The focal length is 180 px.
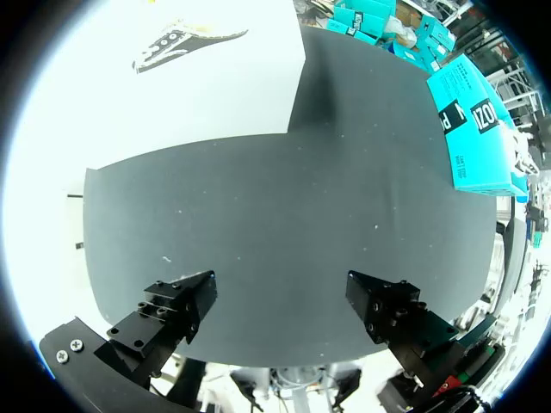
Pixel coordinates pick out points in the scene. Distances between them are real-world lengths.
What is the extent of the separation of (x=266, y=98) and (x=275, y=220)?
0.475 ft

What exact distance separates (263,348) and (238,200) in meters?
0.24

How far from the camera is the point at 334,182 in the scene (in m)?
0.24

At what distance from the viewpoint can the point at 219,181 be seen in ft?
0.73

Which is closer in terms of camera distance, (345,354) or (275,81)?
(275,81)

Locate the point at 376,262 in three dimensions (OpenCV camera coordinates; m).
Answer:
(0.149, 0.080, 0.246)

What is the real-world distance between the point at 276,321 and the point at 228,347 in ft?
0.33

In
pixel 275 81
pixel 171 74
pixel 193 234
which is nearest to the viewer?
pixel 171 74

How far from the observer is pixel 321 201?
0.24m

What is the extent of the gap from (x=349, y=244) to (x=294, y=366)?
0.24 meters

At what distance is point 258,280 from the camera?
230 millimetres

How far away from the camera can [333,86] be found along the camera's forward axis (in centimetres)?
23.5

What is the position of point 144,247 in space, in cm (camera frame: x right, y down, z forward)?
(-20.5, 5.4, 21.4)

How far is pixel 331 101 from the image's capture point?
0.23m

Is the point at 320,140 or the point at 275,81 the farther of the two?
the point at 320,140

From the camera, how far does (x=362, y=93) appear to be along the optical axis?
24.0cm

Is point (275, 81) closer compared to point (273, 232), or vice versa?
point (275, 81)

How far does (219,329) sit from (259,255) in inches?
5.54

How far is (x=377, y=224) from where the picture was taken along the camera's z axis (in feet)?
0.80

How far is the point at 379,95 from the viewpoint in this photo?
0.795 ft

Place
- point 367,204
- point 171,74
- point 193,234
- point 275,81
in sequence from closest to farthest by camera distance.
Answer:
point 171,74 < point 275,81 < point 193,234 < point 367,204

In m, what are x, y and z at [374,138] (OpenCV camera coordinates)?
(0.147, -0.113, 0.242)

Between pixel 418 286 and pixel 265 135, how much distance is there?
0.39 meters
